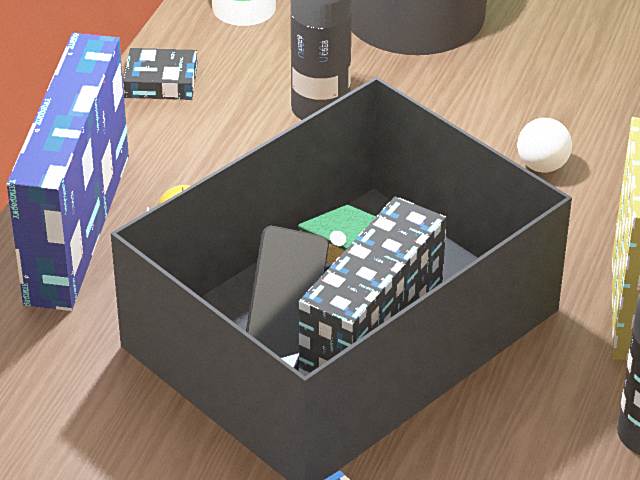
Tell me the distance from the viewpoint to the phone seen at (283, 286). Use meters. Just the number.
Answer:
2.11
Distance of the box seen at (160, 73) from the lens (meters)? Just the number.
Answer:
2.50
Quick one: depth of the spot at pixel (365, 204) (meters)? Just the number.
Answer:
2.35
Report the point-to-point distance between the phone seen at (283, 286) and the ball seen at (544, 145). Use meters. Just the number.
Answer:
0.43
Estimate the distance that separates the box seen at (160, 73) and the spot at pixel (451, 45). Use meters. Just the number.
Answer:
0.39
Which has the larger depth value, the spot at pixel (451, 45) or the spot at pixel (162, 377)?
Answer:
spot at pixel (451, 45)
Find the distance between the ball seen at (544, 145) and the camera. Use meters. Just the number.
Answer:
2.35
